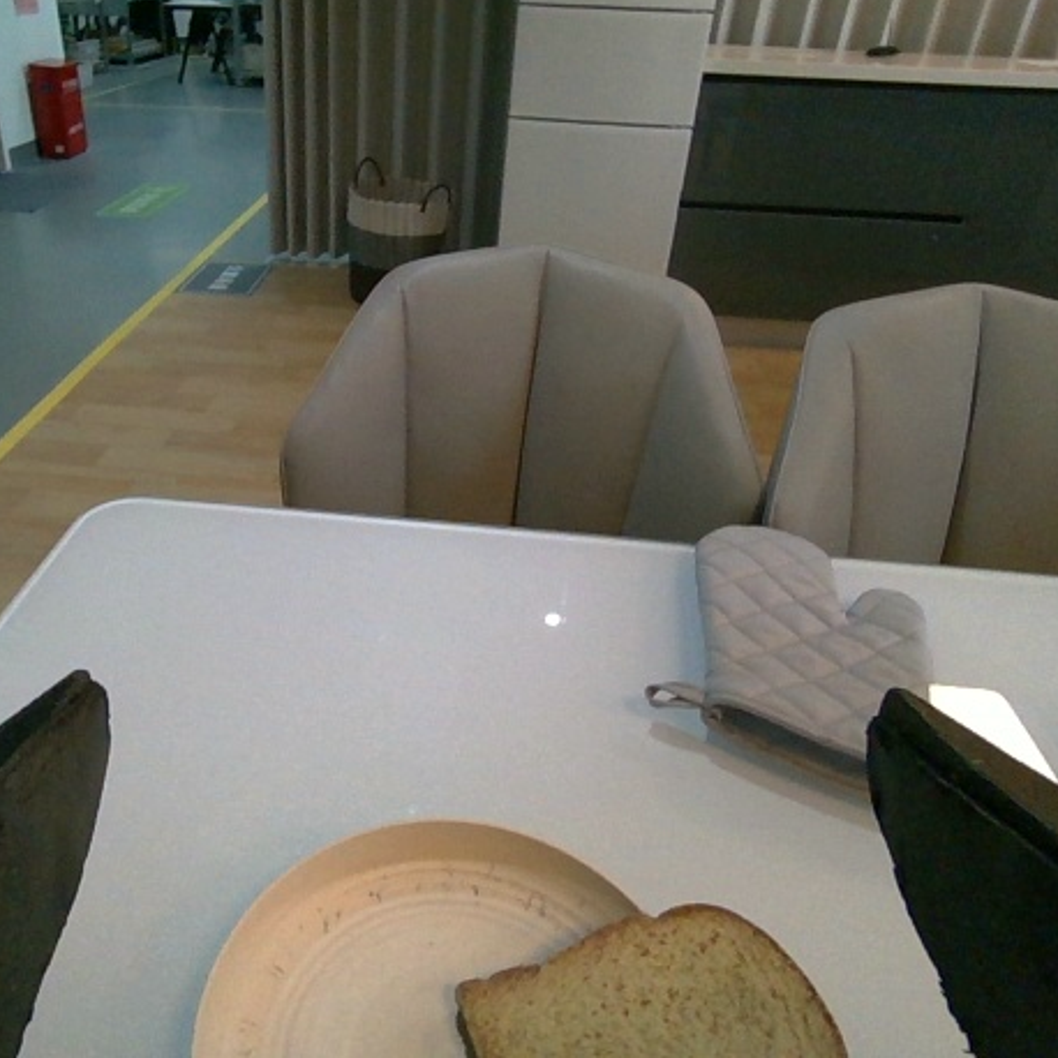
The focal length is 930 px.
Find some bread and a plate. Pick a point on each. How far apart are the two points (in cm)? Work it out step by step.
Bread: pixel (657, 994), depth ≈ 38.7 cm
Plate: pixel (356, 941), depth ≈ 44.9 cm
Gap across the image ≈ 13.0 cm
Depth gap = 44.9 - 38.7 = 6.2 cm
Distance = √(gap across the image² + depth gap²) = √(13.0² + 6.2²) = 14.4 cm
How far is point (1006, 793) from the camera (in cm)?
8.1
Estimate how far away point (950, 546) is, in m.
0.922
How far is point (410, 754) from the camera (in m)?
0.572
